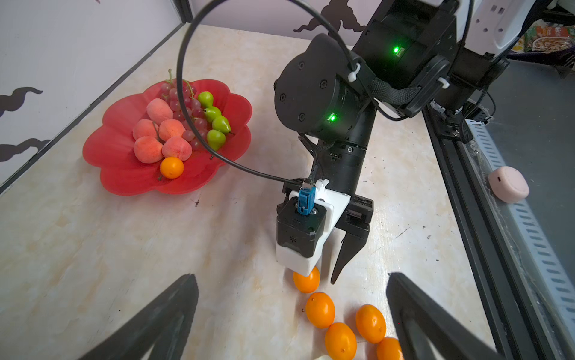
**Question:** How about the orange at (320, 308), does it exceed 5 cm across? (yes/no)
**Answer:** no

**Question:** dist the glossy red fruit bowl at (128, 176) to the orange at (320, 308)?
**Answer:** 31.7 cm

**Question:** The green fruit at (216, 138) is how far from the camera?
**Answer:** 35.2 cm

